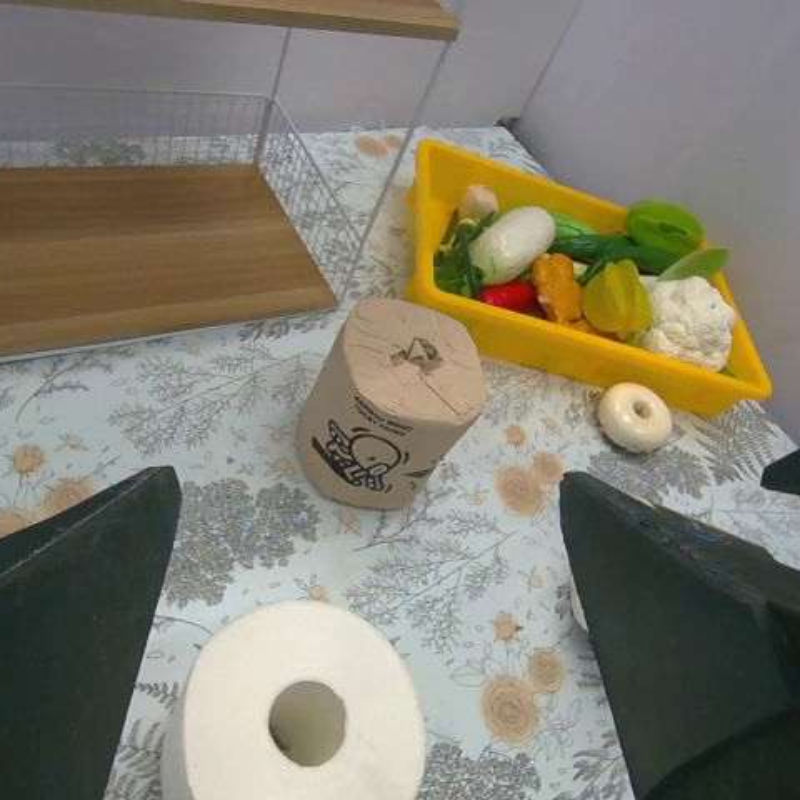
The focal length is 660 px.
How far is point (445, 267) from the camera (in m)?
0.598
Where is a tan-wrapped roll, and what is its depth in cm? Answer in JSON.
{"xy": [399, 392], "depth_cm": 39.7}
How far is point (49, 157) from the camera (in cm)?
57.1
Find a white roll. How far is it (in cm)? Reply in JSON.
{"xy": [299, 707], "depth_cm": 29.4}
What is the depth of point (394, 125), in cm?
81.2
